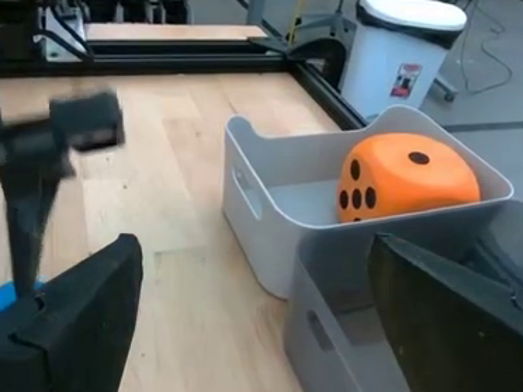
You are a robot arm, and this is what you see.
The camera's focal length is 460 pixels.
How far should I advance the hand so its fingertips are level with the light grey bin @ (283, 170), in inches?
11.7 in in the pointing direction.

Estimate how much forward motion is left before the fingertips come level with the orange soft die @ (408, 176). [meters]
0.210 m.

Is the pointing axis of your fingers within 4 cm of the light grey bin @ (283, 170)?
no

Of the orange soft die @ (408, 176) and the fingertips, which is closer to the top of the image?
The orange soft die @ (408, 176) is nearer the top of the image than the fingertips.

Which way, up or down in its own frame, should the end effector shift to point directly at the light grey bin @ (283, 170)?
In the gripper's frame, pointing straight at the light grey bin @ (283, 170) requires the gripper to move down.

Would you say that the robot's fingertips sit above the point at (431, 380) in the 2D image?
Yes.

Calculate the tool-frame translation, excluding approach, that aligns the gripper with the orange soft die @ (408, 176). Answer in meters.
You'd move 0.133 m to the right and 0.062 m down.

